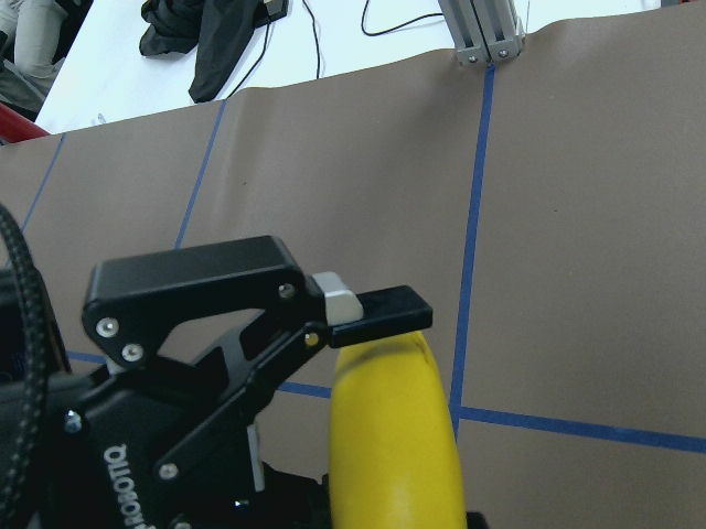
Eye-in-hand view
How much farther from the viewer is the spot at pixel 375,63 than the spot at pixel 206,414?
629 mm.
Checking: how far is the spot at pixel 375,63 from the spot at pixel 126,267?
717 mm.
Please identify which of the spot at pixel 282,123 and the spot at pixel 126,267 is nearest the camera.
The spot at pixel 126,267.
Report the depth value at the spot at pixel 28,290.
158 mm.
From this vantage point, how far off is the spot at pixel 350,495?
152 mm.
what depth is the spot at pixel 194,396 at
164 mm.
